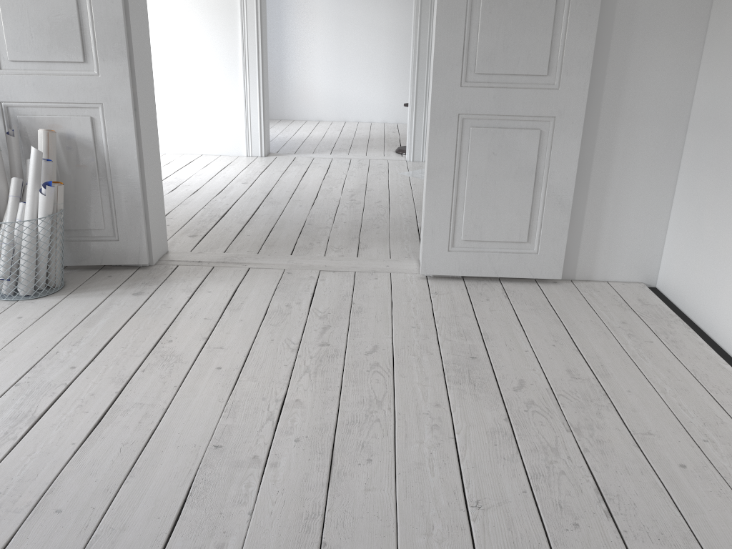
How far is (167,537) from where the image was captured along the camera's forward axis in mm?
1437

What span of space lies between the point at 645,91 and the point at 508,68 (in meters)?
0.62

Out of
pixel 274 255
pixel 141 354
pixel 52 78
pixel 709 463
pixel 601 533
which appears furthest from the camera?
pixel 274 255

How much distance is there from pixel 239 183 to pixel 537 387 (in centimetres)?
333

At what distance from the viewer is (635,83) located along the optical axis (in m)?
2.74

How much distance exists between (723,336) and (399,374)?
1309 millimetres

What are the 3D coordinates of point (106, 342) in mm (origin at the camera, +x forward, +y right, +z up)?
(2325, -950, -256)

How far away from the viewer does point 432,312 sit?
2.71 meters

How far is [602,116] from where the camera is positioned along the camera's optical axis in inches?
110

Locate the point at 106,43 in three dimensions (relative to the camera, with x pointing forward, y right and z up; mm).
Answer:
(2681, -1099, 969)

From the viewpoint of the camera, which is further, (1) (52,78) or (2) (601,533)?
(1) (52,78)

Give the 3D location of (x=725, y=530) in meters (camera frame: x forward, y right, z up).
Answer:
(1.50, 0.85, -0.61)

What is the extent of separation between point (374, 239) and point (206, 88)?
3.00 meters

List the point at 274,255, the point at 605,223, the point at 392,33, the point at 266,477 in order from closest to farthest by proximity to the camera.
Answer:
1. the point at 266,477
2. the point at 605,223
3. the point at 274,255
4. the point at 392,33

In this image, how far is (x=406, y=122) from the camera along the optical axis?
8515mm

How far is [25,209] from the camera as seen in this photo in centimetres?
261

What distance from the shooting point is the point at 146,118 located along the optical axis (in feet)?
9.65

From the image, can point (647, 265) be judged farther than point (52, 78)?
Yes

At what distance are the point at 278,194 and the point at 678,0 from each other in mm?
2774

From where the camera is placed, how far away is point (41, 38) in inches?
104

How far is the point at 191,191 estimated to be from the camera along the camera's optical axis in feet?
15.0

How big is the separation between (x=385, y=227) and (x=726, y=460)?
238 centimetres
